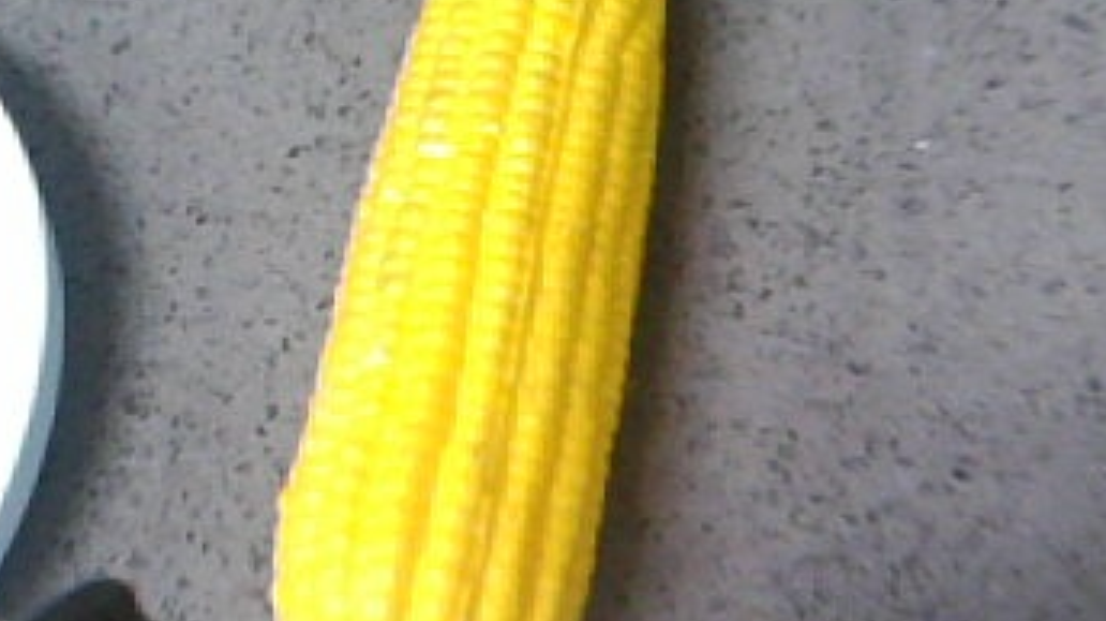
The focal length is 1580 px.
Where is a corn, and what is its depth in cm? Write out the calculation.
Location: (442, 497)
Edge pixels: (358, 210), (637, 256)
Size in the image = √((637 - 358)² + (256 - 210)²) = 283 px
True size ≈ 4.7 cm
Depth = focal length × true size / size in the image = 1580 × 4.7 / 283 = 26.2 cm
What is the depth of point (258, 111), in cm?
32.8
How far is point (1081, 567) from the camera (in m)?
0.26
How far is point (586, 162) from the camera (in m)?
0.27
